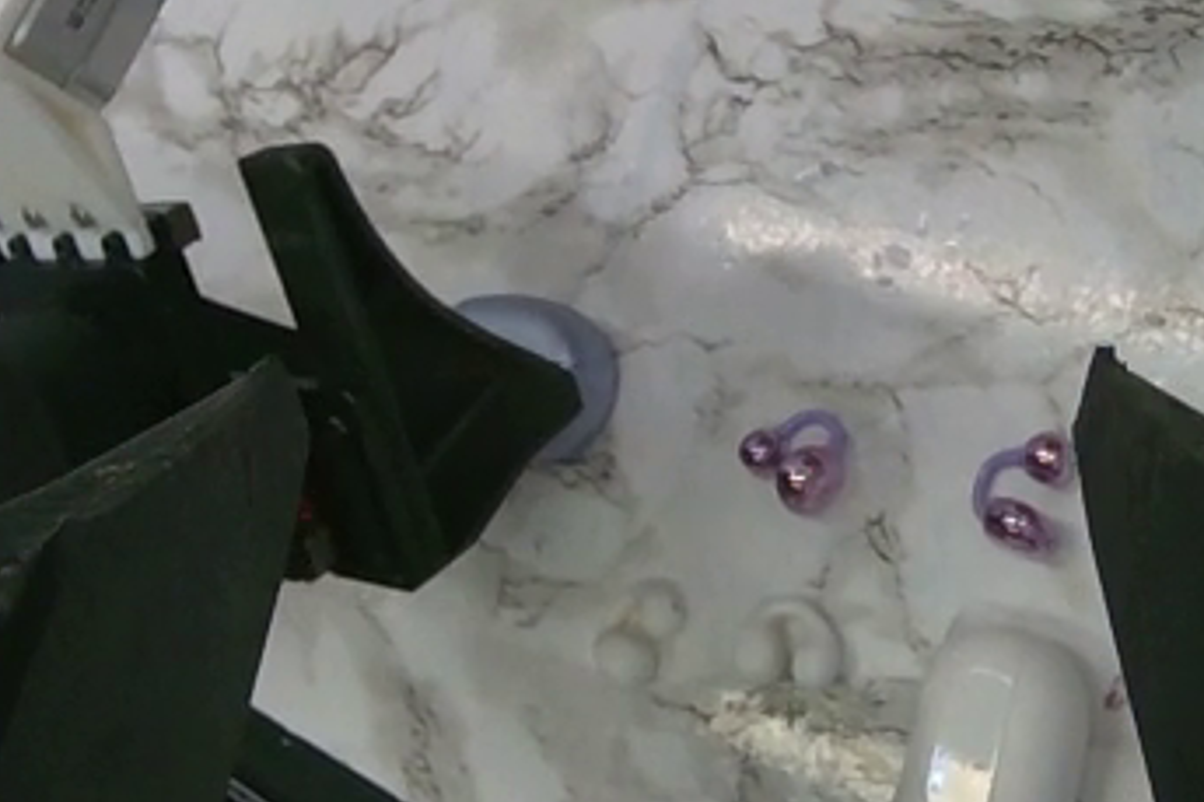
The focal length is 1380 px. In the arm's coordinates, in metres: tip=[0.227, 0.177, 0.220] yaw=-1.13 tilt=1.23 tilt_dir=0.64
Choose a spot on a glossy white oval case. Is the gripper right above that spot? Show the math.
Glossy white oval case: pixel (1006, 712)
Going straight down, the gripper lands at: (1154, 534)
Offset right in the image ≈ -0.032 m
Offset up in the image ≈ -0.039 m
Image right, in the arm's axes = (cos(yaw), sin(yaw)) = (cos(-1.13), sin(-1.13)) = (0.427, -0.904)
Image up, in the arm's axes = (-sin(yaw), cos(yaw)) = (0.904, 0.427)
Move = offset right · image right + offset up · image up = -0.032 · (0.427, -0.904) + (-0.039) · (0.904, 0.427) = (-0.049, 0.012) m
New position = tip + move = (0.227, 0.177) + (-0.049, 0.012) = (0.178, 0.189) m
Length of the move = √((-0.049)² + 0.012²) = 0.050 m
Lined up (within 0.02 m)? 0.050 ≥ 0.02, so no
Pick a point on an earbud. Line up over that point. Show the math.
Earbud: pixel (806, 467)
Going straight down, the gripper lands at: (1154, 534)
Offset right in the image ≈ -0.085 m
Offset up in the image ≈ 0.020 m
Image right, in the arm's axes = (cos(yaw), sin(yaw)) = (cos(-1.13), sin(-1.13)) = (0.427, -0.904)
Image up, in the arm's axes = (-sin(yaw), cos(yaw)) = (0.904, 0.427)
Move = offset right · image right + offset up · image up = -0.085 · (0.427, -0.904) + 0.020 · (0.904, 0.427) = (-0.018, 0.085) m
New position = tip + move = (0.227, 0.177) + (-0.018, 0.085) = (0.209, 0.262) m
Length of the move = √((-0.018)² + 0.085²) = 0.087 m
Lined up to begin with (within 0.02 m)? 0.087 ≥ 0.02, so no
